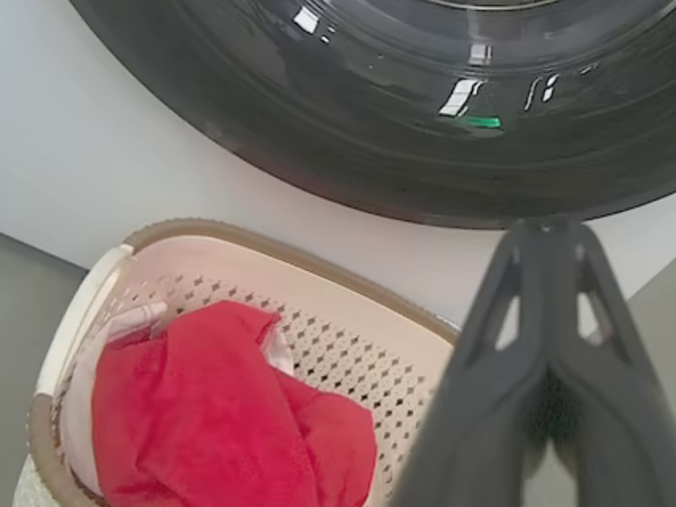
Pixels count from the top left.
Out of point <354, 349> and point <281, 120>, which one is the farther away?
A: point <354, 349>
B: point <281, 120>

A

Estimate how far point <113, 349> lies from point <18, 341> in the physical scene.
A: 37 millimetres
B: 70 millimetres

B

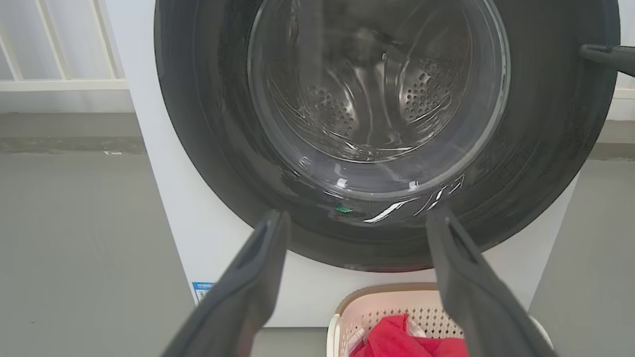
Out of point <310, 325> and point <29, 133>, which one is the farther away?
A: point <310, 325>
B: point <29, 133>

B

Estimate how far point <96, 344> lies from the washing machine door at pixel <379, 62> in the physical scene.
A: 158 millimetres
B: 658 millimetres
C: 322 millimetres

B

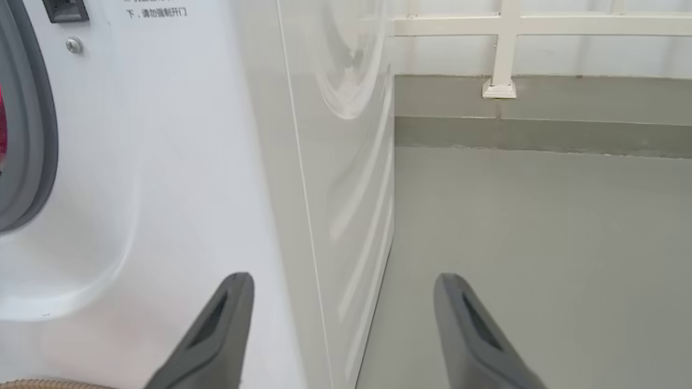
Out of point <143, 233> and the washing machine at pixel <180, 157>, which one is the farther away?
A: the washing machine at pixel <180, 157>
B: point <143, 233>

B

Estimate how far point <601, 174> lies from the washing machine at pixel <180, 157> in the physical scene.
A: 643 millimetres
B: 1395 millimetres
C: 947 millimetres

C

